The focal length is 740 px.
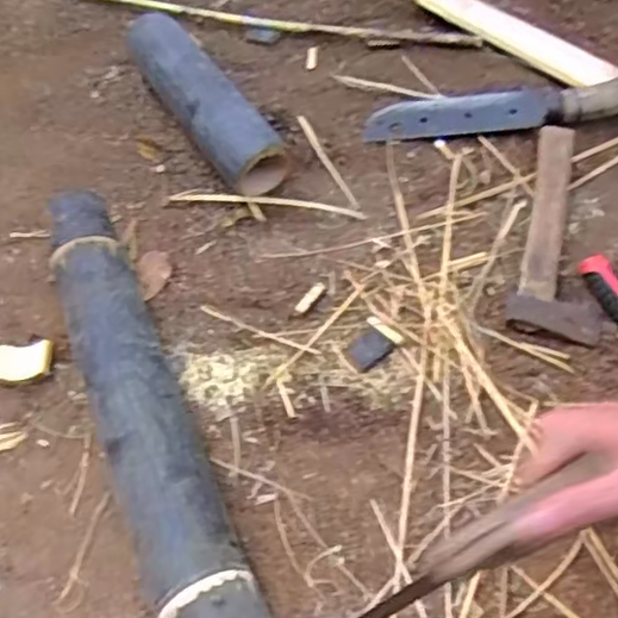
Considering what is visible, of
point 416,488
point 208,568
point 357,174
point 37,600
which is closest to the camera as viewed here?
point 208,568

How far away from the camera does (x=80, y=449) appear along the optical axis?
0.687 m

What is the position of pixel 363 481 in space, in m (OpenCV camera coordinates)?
(0.048, 0.154, 0.671)

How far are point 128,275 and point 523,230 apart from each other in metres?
0.434

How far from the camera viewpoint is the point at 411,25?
40.77 inches

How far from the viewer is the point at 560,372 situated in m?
0.739

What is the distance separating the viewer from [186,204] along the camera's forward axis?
0.875m

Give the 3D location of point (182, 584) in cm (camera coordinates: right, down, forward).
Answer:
(-9.3, 20.1, 54.1)

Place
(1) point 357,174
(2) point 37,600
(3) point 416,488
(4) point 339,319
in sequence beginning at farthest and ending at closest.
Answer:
1. (1) point 357,174
2. (4) point 339,319
3. (3) point 416,488
4. (2) point 37,600

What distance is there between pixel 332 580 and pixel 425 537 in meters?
0.087

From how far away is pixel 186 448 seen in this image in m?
0.609

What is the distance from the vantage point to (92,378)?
0.663m

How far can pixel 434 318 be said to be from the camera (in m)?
0.773

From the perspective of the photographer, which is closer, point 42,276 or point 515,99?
point 42,276

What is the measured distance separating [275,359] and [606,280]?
34.7 cm

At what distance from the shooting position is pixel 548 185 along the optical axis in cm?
85.4

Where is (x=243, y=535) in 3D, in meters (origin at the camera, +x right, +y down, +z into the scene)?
(-0.058, 0.198, 0.650)

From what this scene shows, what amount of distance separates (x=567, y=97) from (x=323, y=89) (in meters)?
0.310

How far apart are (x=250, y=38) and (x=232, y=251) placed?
419 millimetres

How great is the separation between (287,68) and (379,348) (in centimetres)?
48.6

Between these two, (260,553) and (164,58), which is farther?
(164,58)

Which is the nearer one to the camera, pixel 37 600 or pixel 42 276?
pixel 37 600

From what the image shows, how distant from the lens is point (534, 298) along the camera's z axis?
778 millimetres
